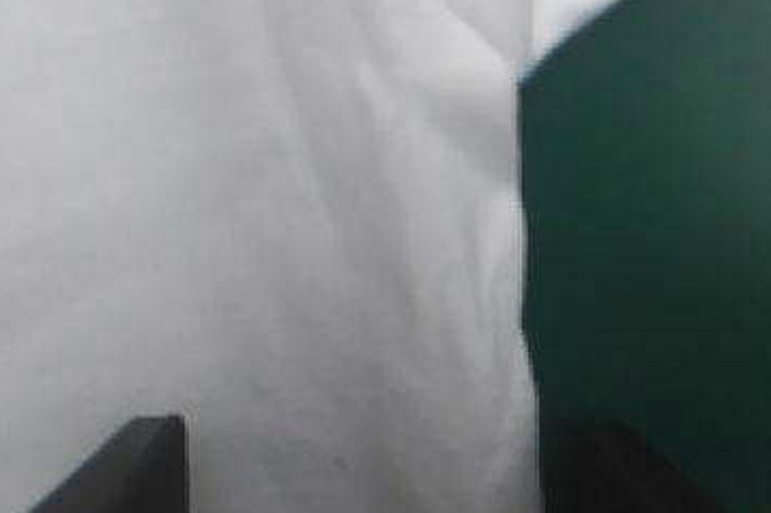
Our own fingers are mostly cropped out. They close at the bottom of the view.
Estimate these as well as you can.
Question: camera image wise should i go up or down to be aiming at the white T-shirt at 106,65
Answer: Up.

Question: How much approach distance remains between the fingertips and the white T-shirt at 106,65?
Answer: 1.3 centimeters.

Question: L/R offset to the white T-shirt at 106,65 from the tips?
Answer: 3.1 centimeters left.

